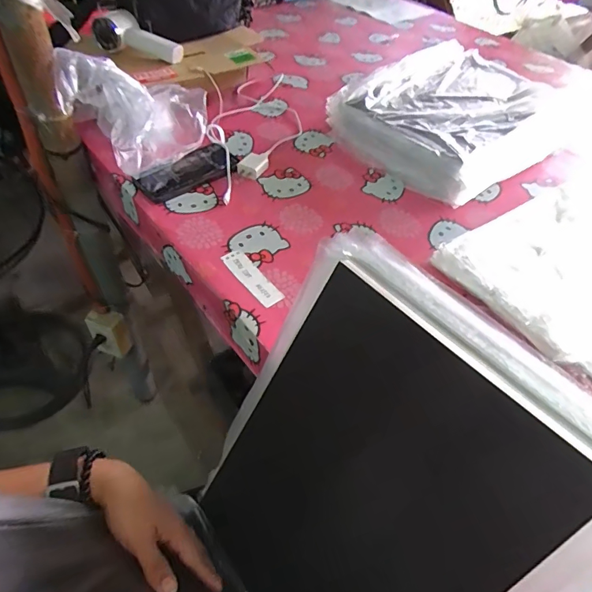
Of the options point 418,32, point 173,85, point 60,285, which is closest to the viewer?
point 173,85

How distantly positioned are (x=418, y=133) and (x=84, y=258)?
1134 millimetres

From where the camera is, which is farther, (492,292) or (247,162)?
(247,162)

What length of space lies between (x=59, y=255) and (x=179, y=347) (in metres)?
0.50

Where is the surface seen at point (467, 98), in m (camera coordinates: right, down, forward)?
(0.314, -0.362, 0.794)

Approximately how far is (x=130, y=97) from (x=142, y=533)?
64.3 cm

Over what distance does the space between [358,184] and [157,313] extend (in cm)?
92.1

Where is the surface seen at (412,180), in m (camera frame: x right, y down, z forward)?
(0.191, -0.190, 0.708)

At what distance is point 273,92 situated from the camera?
0.89 meters

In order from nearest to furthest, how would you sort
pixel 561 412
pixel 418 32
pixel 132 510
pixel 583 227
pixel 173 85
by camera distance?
pixel 561 412, pixel 132 510, pixel 583 227, pixel 173 85, pixel 418 32

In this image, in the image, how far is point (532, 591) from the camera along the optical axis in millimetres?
303

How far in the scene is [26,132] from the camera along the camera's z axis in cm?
72.9

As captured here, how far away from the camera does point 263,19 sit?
1.23 metres

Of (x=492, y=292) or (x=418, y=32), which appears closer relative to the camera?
(x=492, y=292)

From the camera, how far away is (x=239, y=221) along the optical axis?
640 millimetres

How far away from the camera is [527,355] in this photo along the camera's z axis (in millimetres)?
338

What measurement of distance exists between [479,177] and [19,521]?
71.6 centimetres

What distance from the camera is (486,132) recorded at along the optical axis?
0.71 m

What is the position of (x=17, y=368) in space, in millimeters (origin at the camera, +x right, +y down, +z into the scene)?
(-881, 230, 1364)

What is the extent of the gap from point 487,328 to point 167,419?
43.22 inches

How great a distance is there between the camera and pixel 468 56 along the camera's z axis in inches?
35.40

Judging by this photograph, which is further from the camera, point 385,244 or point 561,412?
point 385,244

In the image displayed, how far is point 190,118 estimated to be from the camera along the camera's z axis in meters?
0.71
